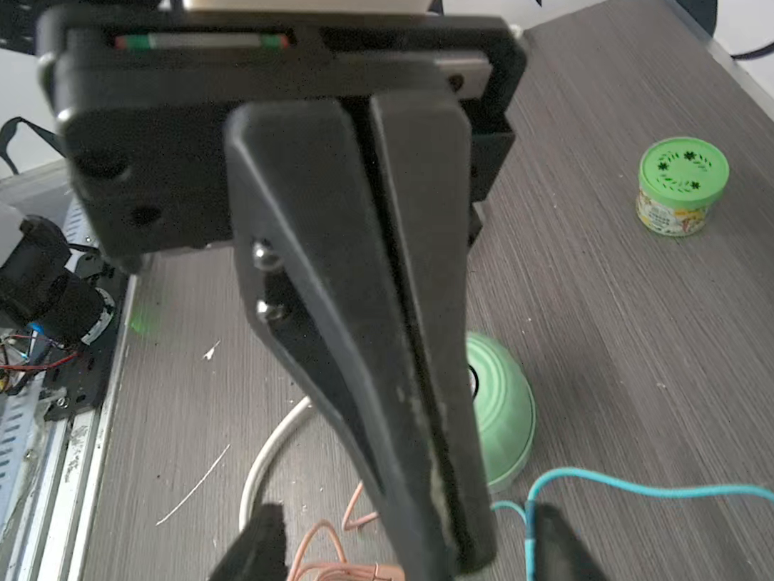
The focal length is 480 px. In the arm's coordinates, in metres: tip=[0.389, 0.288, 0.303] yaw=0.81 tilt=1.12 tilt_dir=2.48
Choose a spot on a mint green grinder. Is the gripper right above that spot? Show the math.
Mint green grinder: at (505, 405)
Spot straight below the gripper: (433, 526)
Gap right in the picture ≈ 0.008 m
Gap up in the picture ≈ 0.085 m
Picture right, in the arm's axes = (cos(yaw), sin(yaw)) = (cos(0.81), sin(0.81)) = (0.689, 0.724)
Picture up, in the arm's axes = (-sin(yaw), cos(yaw)) = (-0.724, 0.689)
Move = gap right × picture right + gap up × picture up = 0.008 × (0.689, 0.724) + 0.085 × (-0.724, 0.689) = (-0.056, 0.064) m
New position = tip + move = (0.389, 0.288) + (-0.056, 0.064) = (0.333, 0.352) m
Distance to move = √((-0.056)² + 0.064²) = 0.085 m
Lined up (within 0.02 m)? 0.085 ≥ 0.02, so no
